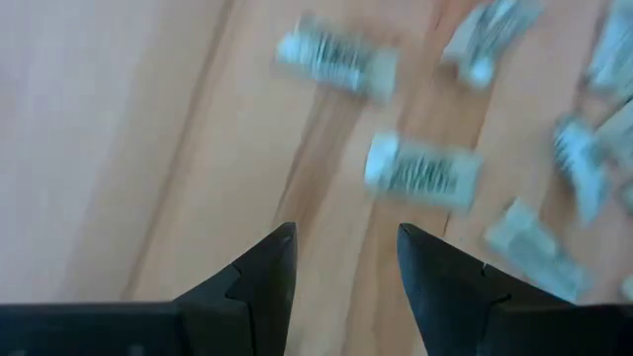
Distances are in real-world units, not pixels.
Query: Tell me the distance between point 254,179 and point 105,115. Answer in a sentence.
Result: In the real scene, point 254,179 and point 105,115 are separated by 3.0 inches, point to point.
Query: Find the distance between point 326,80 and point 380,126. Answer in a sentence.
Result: Taking depth into account, point 326,80 and point 380,126 are 1.4 inches apart.
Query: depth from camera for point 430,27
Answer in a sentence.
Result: From where the picture was taken, point 430,27 is about 6.4 inches away.
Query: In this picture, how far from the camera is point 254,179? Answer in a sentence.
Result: The estimated depth of point 254,179 from the camera is 6.1 inches.
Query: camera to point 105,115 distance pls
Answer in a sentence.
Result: The distance between the camera and point 105,115 comes out to 6.0 inches.
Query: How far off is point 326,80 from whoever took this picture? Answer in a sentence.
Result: From where the picture was taken, point 326,80 is about 6.2 inches away.
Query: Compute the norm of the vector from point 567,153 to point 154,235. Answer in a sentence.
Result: The Euclidean distance from point 567,153 to point 154,235 measures 8.2 inches.
